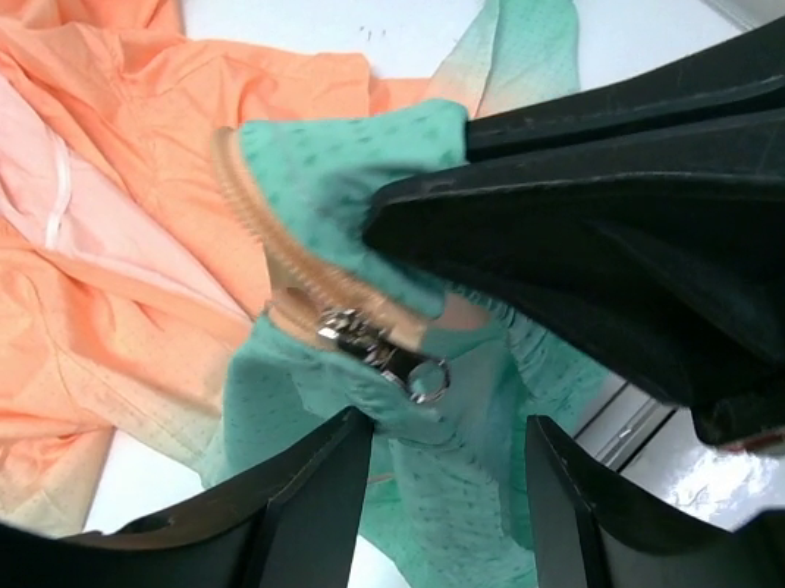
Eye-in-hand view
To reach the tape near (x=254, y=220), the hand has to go left.
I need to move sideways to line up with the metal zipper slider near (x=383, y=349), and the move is 10 millimetres to the left.
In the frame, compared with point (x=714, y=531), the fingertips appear higher.
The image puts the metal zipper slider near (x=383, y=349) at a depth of 110 millimetres.
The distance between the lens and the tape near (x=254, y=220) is 98 millimetres.
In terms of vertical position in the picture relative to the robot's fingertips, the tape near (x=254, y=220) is further up.
